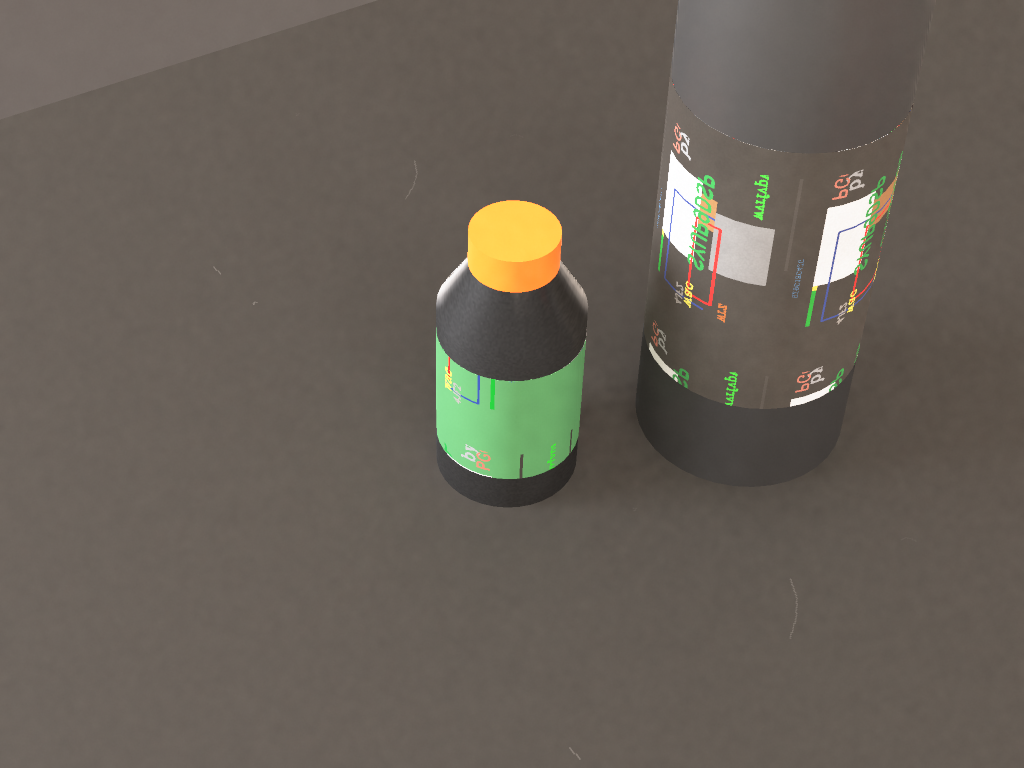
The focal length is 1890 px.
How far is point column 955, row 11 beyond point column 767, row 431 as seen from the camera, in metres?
0.232m
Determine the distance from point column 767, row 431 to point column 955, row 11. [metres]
0.323m
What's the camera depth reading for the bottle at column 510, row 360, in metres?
0.608m
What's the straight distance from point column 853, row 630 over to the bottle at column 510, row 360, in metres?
0.146m
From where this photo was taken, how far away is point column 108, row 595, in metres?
0.628m
